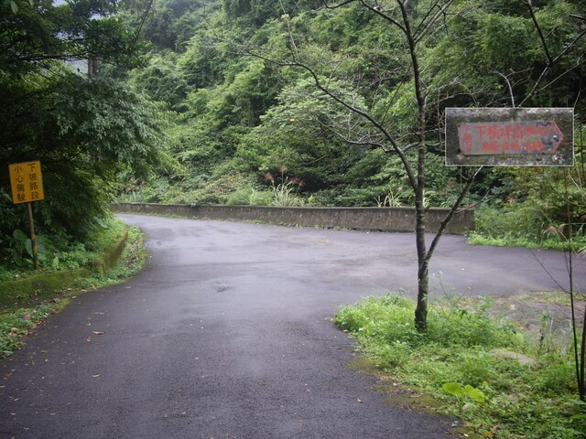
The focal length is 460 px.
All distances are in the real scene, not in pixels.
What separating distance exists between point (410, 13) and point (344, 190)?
1227 centimetres

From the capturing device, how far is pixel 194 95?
37.2 metres

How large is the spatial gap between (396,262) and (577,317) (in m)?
5.01

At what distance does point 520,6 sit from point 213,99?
24373mm

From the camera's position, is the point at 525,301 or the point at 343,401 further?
the point at 525,301

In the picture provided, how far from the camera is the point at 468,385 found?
3.74 metres

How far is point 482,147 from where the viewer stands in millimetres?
4027

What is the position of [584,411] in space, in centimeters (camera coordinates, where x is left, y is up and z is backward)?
(-207, -136, -327)

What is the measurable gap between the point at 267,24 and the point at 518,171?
70.4ft

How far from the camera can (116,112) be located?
8969mm

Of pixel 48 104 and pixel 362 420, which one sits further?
pixel 48 104

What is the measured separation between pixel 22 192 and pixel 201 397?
6.48 meters

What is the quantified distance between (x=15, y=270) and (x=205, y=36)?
5829mm

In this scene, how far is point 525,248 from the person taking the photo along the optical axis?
11453 millimetres

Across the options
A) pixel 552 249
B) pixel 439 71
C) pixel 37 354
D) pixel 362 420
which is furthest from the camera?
pixel 439 71

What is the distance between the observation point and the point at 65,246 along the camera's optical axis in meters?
10.2

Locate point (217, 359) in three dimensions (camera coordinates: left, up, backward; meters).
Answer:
(0.83, -1.54, -5.03)

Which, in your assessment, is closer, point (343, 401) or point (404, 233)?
point (343, 401)

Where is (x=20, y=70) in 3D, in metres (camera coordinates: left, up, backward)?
(5.30, 2.90, -8.96)

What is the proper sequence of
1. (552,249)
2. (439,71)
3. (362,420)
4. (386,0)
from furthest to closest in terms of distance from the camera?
(439,71), (552,249), (386,0), (362,420)

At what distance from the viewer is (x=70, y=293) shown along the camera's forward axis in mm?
8500

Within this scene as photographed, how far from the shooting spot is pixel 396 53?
848 cm

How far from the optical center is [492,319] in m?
6.13
